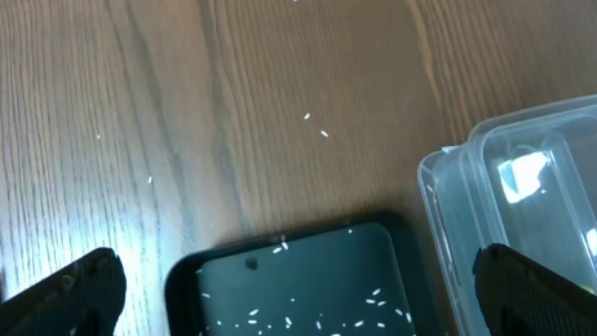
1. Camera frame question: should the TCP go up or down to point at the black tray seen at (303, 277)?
Down
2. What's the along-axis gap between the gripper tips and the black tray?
6.8 inches
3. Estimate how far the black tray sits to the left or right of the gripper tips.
Right 0.2 inches
